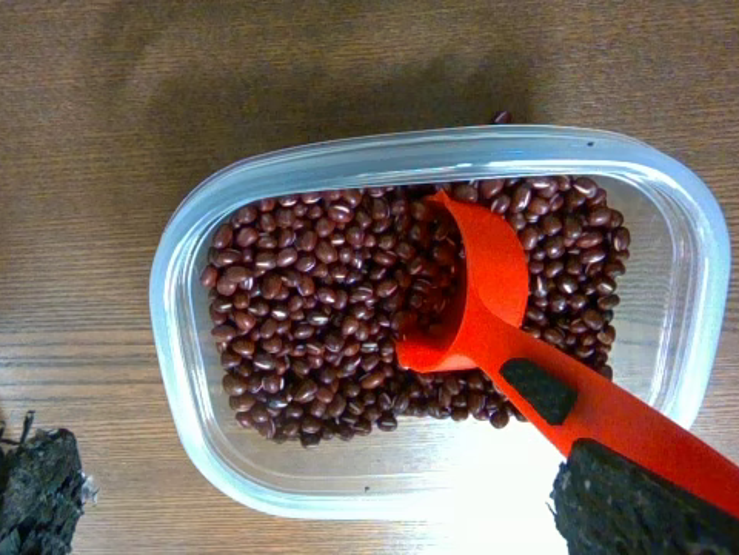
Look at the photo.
The three-part move needed to put the fingertips on the orange-red plastic scoop is 0.040 m to the right, 0.001 m up and 0.042 m forward.
